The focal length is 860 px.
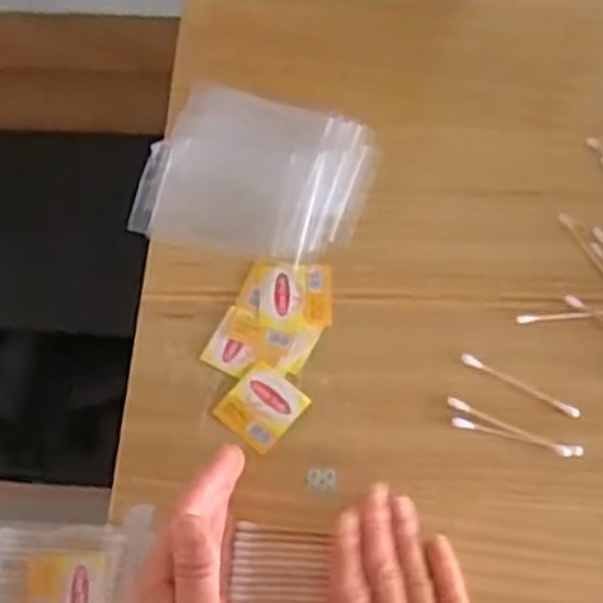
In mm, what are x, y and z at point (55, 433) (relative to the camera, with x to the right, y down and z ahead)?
(-312, 167, 1075)

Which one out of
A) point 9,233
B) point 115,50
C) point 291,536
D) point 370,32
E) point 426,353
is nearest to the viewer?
point 291,536

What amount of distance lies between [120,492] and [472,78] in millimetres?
383

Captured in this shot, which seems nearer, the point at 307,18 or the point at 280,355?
the point at 280,355

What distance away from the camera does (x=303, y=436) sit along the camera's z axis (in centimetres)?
50.7

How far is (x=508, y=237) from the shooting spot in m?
0.56

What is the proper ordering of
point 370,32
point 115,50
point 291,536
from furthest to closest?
point 115,50
point 370,32
point 291,536

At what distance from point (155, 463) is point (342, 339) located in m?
0.14

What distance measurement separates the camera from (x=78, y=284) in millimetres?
1273

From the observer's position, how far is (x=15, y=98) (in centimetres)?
143.4

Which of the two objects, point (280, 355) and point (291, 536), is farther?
point (280, 355)

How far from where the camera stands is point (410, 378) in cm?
51.9

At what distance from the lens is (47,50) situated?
4.703ft

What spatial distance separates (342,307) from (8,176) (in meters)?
0.85

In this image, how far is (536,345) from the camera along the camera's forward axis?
1.737 feet

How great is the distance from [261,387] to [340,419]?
5.1 centimetres

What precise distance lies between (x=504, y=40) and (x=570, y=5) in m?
0.06

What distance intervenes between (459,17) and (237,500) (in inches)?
15.66

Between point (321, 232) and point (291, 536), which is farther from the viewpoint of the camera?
point (321, 232)

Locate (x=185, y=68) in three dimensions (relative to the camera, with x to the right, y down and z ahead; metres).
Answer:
(-0.084, -0.168, 0.632)

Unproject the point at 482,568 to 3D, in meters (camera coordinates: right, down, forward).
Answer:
(0.102, 0.149, 0.478)

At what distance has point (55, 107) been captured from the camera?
4.881 feet

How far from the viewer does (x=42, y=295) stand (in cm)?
126.8
